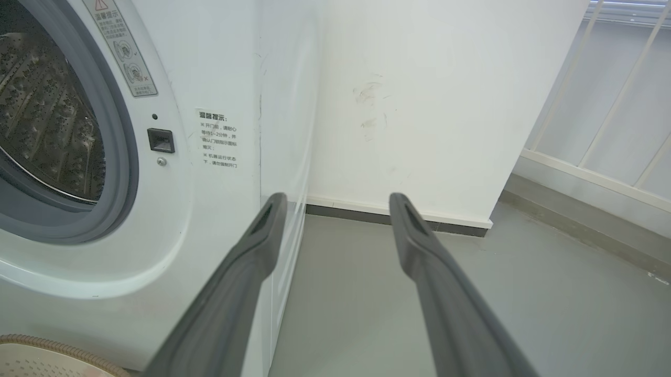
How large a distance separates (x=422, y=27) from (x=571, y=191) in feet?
3.965

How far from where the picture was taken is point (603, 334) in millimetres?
649

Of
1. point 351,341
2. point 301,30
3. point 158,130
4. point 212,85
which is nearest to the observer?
point 212,85

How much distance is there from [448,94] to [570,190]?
3.373 feet

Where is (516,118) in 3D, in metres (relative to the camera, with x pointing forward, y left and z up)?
(0.797, -0.570, 0.212)

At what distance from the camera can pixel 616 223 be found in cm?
109.5

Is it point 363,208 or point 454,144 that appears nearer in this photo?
point 454,144

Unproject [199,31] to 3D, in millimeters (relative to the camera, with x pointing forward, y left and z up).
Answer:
(181, 96, 111)

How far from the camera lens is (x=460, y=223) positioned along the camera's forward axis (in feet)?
3.145

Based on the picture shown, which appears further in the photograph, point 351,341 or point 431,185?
point 431,185

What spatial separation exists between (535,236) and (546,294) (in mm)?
338

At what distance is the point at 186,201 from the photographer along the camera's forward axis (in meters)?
0.265

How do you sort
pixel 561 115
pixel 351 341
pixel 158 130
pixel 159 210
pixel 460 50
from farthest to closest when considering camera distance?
pixel 561 115, pixel 460 50, pixel 351 341, pixel 159 210, pixel 158 130

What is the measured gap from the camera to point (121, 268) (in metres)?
0.337

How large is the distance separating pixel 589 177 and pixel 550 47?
0.838 meters

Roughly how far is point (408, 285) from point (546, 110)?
115.4 cm

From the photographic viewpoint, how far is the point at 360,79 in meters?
0.777

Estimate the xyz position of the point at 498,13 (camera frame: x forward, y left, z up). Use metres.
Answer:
(0.674, -0.441, 0.464)

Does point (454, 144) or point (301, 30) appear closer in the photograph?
point (301, 30)

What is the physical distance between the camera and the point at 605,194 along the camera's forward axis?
3.848 feet

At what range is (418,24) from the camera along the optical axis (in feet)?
2.298

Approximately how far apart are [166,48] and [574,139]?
162.1 centimetres

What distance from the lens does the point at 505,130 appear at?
816 millimetres
